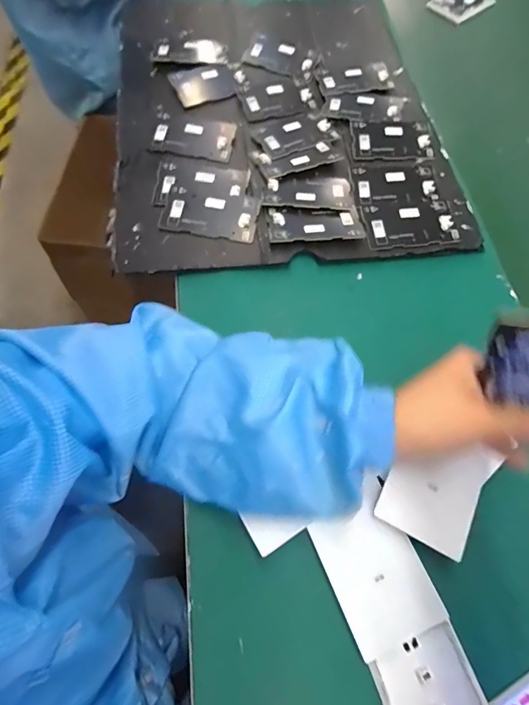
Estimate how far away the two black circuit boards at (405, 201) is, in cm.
44.3
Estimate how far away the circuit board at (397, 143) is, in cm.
48.8
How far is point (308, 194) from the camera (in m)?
0.440
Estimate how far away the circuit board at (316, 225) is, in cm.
42.4
